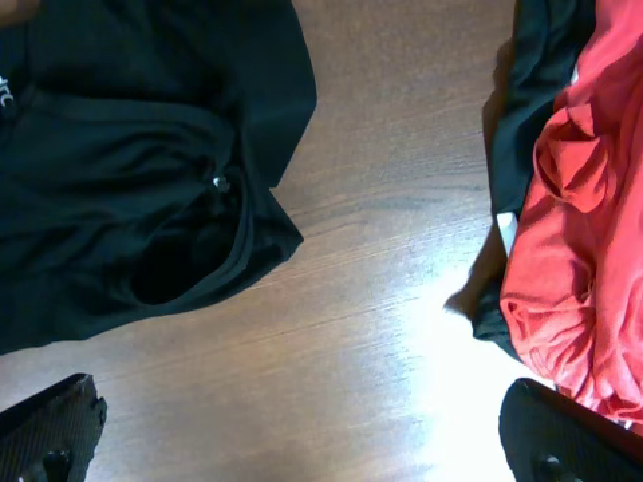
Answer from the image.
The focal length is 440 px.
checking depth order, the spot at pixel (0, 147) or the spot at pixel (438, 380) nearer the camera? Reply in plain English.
That would be the spot at pixel (0, 147).
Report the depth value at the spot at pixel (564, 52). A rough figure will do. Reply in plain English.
Approximately 304mm.
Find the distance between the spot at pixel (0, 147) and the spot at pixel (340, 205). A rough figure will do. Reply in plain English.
Straight line: 228mm.
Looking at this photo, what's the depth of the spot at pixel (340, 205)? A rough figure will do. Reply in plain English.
333mm or so.
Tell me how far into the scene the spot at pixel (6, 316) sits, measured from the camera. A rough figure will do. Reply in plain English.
The depth is 310mm.
